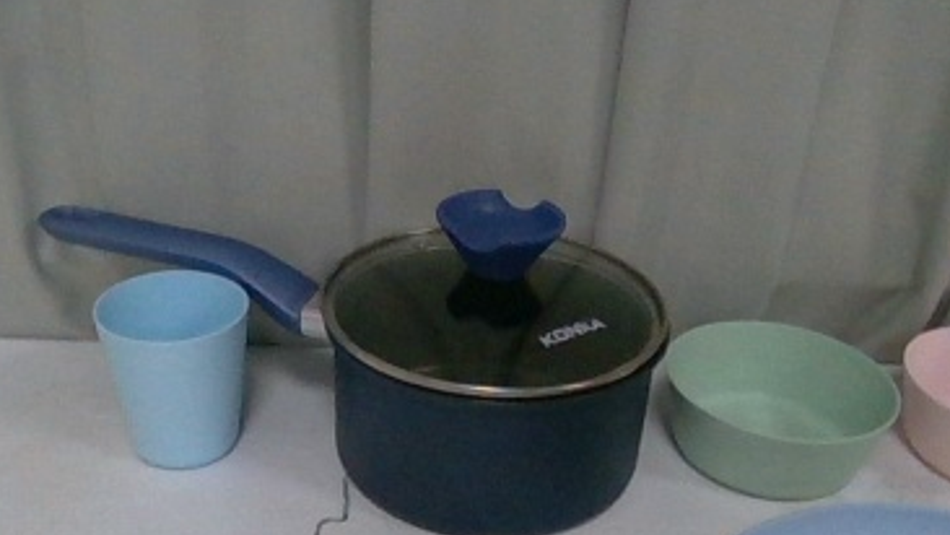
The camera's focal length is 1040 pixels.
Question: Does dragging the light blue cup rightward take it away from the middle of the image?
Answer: no

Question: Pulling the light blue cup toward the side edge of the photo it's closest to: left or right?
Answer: left

